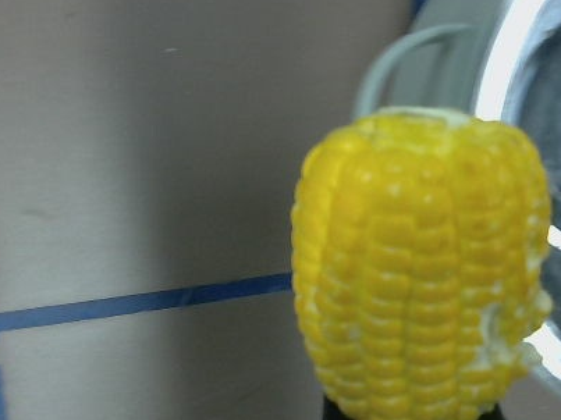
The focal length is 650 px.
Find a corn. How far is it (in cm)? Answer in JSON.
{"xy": [422, 212], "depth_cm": 11.4}
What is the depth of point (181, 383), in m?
0.366
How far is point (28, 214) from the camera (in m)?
0.338
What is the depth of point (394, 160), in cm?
11.7
